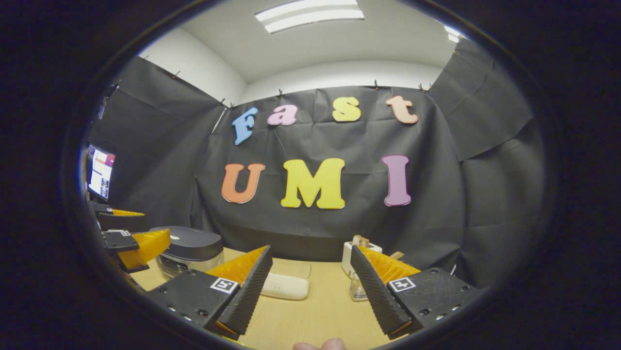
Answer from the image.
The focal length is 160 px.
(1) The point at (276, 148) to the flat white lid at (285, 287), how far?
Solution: around 896 mm
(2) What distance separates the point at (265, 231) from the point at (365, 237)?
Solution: around 555 mm
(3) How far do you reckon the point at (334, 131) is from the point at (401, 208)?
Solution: around 665 mm
